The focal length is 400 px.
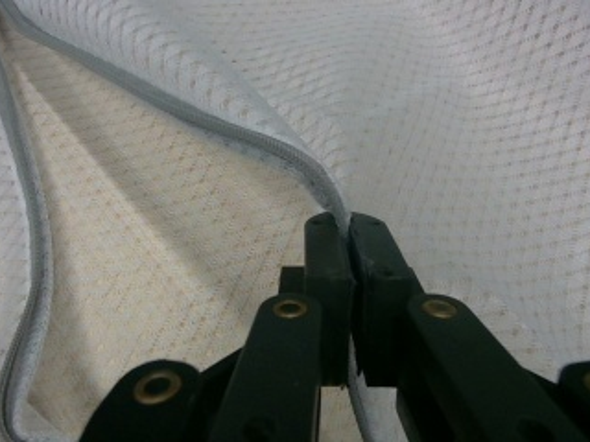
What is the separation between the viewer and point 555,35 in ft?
0.624

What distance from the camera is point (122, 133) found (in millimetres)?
178

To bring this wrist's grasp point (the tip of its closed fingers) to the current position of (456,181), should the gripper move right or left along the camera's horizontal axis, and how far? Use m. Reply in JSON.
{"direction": "right", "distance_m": 0.062}

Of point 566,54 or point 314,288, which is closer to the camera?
point 314,288

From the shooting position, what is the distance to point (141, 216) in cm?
16.6

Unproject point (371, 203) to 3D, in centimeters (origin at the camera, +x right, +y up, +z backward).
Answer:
(3.3, 0.7, -17.1)

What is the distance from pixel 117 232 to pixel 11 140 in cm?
6.5

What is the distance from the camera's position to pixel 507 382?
0.054 metres

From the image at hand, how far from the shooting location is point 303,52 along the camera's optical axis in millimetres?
197

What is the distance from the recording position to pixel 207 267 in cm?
15.6

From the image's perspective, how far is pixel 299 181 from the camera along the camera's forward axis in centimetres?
15.8

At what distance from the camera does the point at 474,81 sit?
20.1cm

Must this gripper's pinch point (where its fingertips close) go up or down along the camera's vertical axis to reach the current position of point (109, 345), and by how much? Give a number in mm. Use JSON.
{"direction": "down", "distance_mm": 35}

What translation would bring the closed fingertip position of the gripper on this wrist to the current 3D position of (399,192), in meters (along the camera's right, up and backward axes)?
(0.034, 0.021, -0.064)

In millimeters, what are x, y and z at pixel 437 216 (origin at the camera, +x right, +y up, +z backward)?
(64, 2, -177)

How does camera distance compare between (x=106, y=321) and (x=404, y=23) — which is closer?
(x=106, y=321)

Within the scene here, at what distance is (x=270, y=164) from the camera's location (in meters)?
0.162

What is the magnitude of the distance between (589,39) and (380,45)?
0.098 m

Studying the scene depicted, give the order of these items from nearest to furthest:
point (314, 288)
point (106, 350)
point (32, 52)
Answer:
point (314, 288), point (106, 350), point (32, 52)

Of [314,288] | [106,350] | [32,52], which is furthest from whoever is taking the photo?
[32,52]

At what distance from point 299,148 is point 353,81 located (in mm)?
60

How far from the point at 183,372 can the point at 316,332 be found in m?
0.022

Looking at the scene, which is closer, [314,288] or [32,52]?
[314,288]

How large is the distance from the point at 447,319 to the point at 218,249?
10.7cm

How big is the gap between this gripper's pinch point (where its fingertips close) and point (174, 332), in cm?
6.9

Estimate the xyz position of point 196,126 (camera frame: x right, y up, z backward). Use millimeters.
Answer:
(-42, 40, -172)
